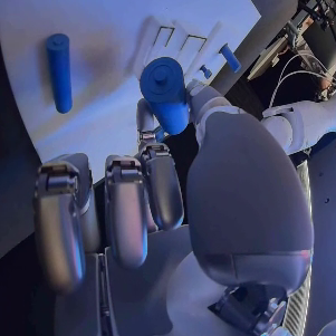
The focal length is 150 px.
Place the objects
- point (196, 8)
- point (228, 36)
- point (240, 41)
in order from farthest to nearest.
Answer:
point (240, 41) → point (228, 36) → point (196, 8)

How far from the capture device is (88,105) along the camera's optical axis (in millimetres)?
135

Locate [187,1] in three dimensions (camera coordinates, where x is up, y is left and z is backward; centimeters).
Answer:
(12.3, -1.6, -10.3)

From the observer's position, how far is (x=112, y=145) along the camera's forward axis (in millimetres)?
253

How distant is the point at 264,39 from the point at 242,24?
0.299m

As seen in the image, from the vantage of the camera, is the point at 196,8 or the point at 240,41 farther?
the point at 240,41

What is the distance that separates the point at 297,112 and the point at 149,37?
0.377 meters

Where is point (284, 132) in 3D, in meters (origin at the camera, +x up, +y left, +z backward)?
(0.057, -0.260, -0.270)

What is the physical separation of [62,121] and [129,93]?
0.081m

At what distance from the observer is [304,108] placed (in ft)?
0.879

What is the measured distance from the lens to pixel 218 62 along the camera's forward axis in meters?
0.265

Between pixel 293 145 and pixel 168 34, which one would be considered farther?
pixel 293 145

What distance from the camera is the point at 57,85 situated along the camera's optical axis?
0.257 ft

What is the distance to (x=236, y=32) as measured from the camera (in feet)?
0.674

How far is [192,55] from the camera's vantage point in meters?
0.155

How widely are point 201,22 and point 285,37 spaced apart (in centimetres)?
153.1

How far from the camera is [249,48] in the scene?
335mm

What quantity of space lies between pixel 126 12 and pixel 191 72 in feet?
0.497

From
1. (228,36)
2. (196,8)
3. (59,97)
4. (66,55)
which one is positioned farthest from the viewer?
(228,36)

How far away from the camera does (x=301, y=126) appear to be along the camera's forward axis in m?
0.268

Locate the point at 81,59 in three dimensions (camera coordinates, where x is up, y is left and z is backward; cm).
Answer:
(6.2, 6.7, -9.0)

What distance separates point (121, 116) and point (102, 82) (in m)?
0.074
